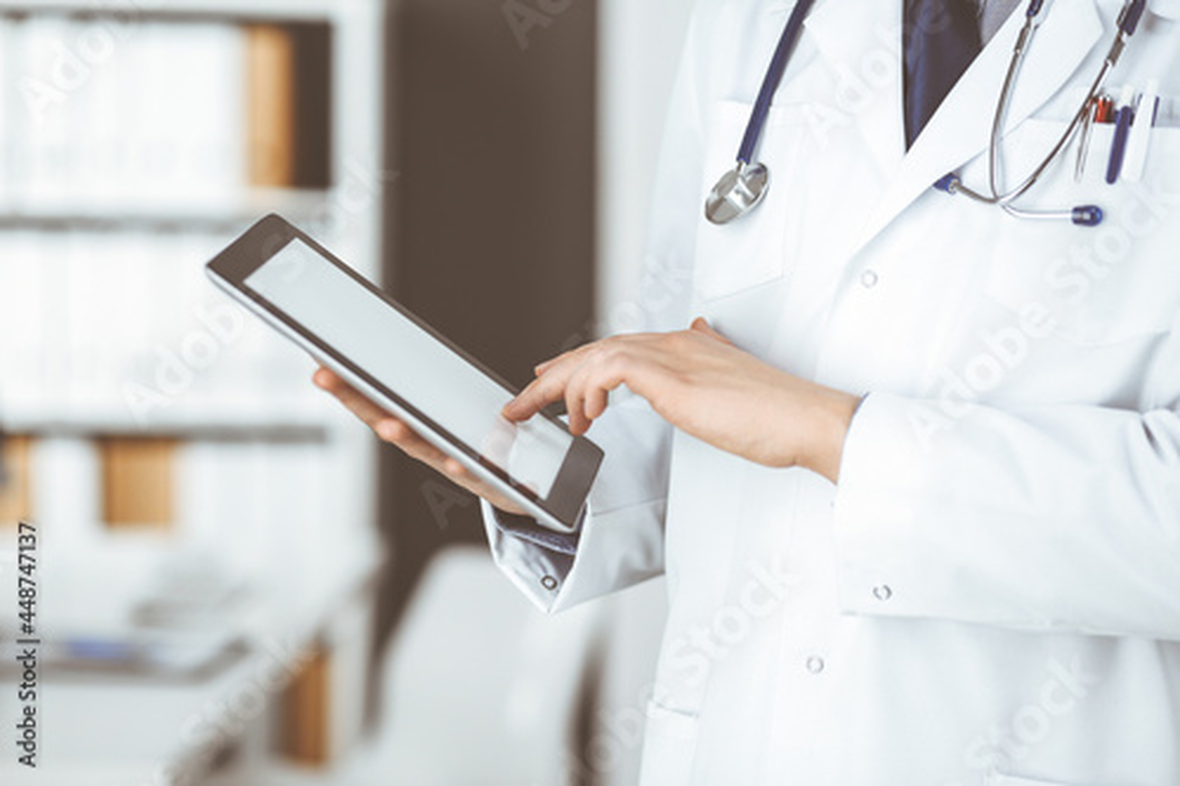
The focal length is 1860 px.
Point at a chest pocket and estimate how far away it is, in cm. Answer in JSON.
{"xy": [761, 225], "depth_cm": 115.0}
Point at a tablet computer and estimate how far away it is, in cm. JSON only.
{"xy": [409, 367], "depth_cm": 104.0}
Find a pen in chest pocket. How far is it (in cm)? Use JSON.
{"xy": [1141, 133], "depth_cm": 104.1}
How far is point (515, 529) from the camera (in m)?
1.177
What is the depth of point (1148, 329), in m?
1.040
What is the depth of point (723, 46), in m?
1.236
